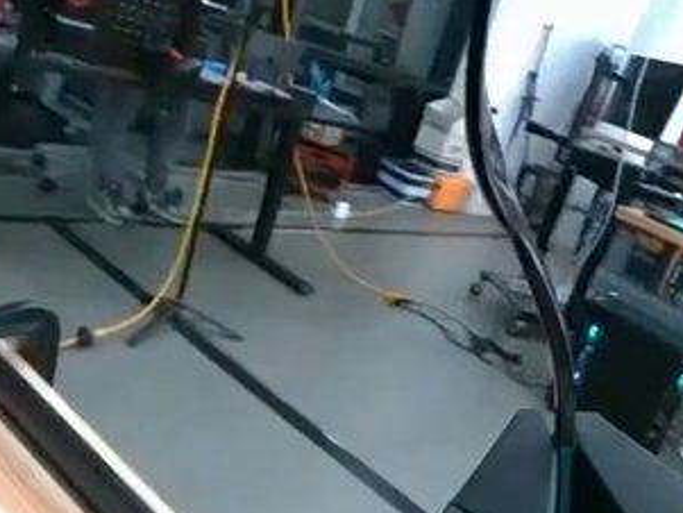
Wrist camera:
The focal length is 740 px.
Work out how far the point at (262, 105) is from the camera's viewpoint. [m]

2.81

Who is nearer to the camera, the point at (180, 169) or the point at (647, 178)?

point at (647, 178)

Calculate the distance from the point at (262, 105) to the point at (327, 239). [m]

1.45

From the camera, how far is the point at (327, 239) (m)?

4.18

